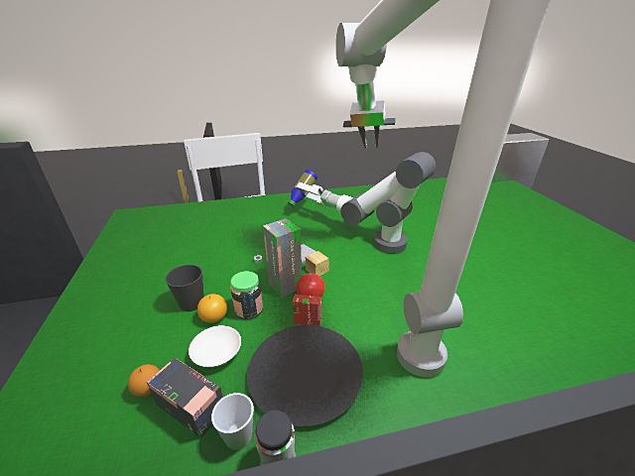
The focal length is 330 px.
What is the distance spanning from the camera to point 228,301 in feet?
2.99

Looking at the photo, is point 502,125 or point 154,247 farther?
point 154,247

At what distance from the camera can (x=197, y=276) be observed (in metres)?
0.90

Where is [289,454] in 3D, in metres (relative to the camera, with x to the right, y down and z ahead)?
(-0.046, 0.349, 0.531)

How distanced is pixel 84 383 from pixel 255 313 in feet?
1.26

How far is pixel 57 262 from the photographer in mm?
1876

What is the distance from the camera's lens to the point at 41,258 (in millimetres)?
1844

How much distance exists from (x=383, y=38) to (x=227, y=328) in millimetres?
703

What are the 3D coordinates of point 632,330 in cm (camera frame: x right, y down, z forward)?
(78.2, 23.0, 82.0)

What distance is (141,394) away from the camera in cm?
64.9

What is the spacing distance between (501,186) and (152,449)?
1.66 m

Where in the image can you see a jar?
[275, 437]

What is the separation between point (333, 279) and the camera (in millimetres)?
995

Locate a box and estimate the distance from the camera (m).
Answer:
[186, 396], 0.597 m

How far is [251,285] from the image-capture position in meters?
0.81

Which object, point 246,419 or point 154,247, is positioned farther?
point 154,247

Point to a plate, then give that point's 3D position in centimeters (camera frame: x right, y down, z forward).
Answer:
(306,374), at (-2.5, 29.5, 71.4)

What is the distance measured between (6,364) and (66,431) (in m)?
1.43

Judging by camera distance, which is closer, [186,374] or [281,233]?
[186,374]

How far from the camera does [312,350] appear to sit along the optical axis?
76.7 cm

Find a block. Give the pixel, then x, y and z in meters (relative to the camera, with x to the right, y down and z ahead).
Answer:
(317, 263), at (-0.001, 0.075, 0.977)
